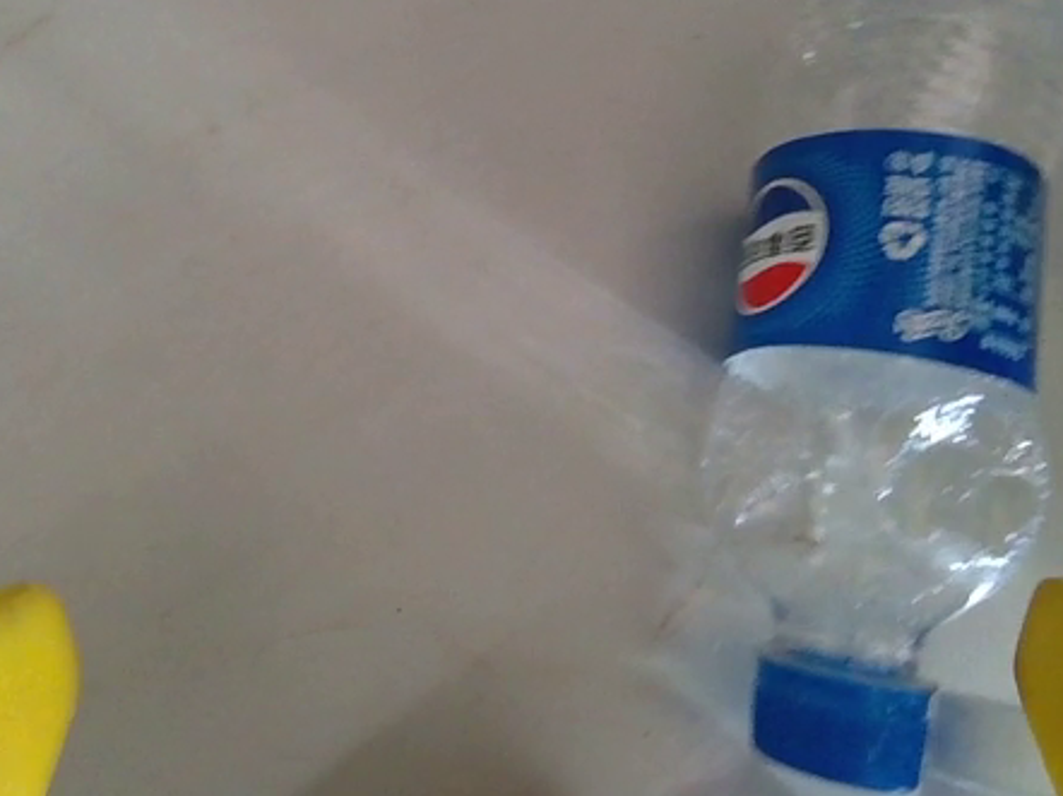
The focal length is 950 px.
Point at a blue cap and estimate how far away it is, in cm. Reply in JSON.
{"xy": [833, 720], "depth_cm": 15.6}
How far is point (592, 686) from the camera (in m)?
0.179
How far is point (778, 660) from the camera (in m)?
0.166
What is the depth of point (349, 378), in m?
0.177
